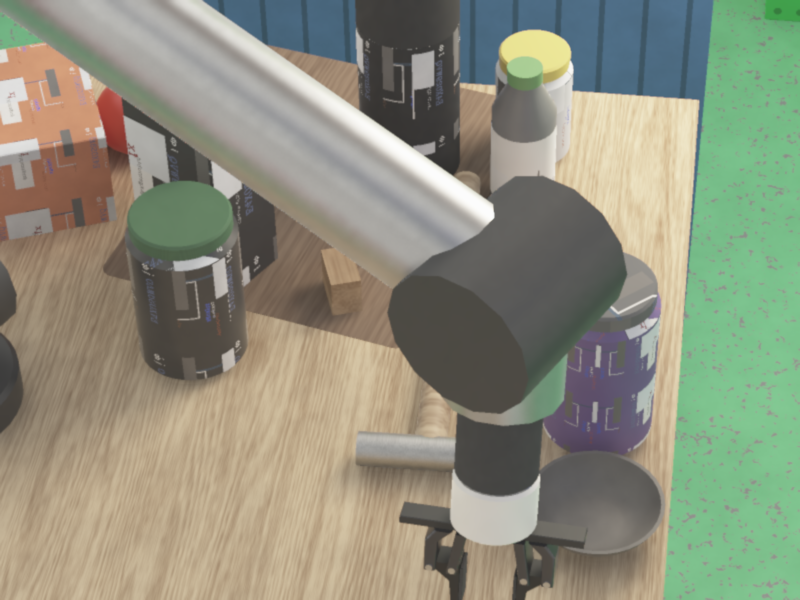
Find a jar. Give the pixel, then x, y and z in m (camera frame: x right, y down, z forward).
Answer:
[613,372], at (0.158, 0.054, 1.657)

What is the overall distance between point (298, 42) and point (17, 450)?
87.9 centimetres

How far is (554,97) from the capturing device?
1927 mm

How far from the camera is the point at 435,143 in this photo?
1.933 meters

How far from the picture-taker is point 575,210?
1.338 meters

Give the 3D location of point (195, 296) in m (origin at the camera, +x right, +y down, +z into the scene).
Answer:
(-0.158, -0.003, 1.730)

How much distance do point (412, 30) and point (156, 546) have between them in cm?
48.1

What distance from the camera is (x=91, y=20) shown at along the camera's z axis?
1.344 m

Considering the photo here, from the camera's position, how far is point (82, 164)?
189.2 centimetres

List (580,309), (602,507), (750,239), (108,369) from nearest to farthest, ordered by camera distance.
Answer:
(580,309) → (602,507) → (108,369) → (750,239)

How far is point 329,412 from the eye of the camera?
1.770 metres

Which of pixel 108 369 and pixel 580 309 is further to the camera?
pixel 108 369

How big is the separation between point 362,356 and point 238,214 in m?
0.154

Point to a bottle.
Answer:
(523, 125)

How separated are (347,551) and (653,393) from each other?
26.5cm

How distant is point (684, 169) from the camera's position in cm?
197.9

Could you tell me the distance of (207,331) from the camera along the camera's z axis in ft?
5.769

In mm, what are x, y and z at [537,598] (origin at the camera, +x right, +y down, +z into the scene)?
(100, 217, 1629)

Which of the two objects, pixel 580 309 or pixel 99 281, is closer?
pixel 580 309
